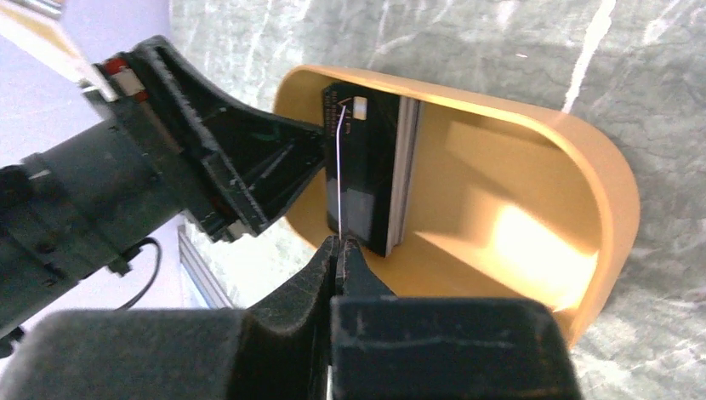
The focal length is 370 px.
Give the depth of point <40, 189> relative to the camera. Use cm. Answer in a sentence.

From the viewpoint of this photo, point <40, 189> is 15.2 cm away.

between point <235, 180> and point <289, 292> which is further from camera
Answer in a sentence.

As for point <235, 180> and point <289, 292>, the farther away is point <235, 180>.

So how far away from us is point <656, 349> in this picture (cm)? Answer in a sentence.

Measured from the camera, point <656, 349> is 13.3 cm away.

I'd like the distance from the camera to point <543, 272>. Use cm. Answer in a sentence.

The camera is separated from point <543, 272> by 15.7 cm.

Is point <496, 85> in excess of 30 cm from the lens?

no

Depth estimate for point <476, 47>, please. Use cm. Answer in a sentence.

The camera's distance to point <476, 47> comes out to 16.4 cm.

